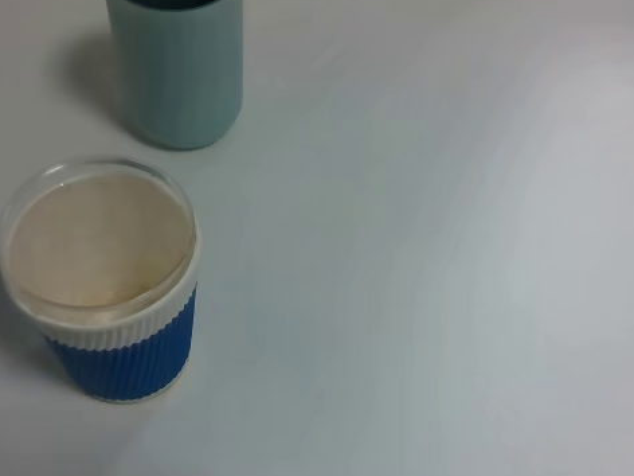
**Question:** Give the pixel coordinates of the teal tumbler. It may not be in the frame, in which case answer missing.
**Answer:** (x=175, y=42)

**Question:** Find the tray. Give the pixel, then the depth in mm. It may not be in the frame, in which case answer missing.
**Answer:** missing

